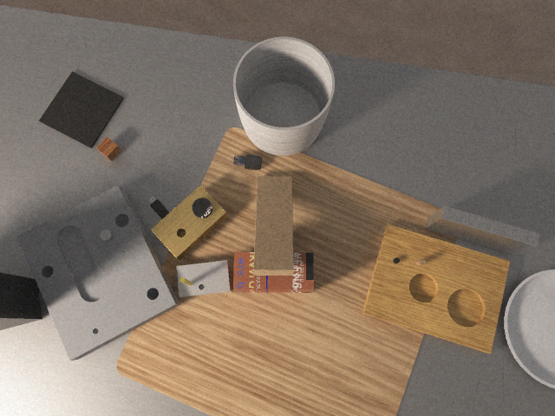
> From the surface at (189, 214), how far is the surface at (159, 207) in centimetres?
4.8 cm.
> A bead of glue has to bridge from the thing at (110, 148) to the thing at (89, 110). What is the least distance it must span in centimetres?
1.4 cm.
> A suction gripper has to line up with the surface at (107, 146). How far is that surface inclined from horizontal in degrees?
0°.
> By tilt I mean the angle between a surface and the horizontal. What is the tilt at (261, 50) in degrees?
89°.
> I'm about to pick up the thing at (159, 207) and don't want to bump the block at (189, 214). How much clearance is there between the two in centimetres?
0.6 cm.
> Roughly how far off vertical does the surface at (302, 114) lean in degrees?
90°.
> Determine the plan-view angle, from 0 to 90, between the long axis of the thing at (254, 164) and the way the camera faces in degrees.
84°.
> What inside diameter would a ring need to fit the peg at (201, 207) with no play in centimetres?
2.4 cm.
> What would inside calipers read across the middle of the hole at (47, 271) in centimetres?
1.4 cm.
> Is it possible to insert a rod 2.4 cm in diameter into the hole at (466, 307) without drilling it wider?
Yes.
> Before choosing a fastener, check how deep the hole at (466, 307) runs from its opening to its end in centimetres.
0.8 cm.
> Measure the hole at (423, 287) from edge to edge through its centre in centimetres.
3.6 cm.
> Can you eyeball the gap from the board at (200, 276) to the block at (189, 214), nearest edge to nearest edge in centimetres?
0.8 cm.
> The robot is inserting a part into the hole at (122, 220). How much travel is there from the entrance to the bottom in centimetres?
1.0 cm.
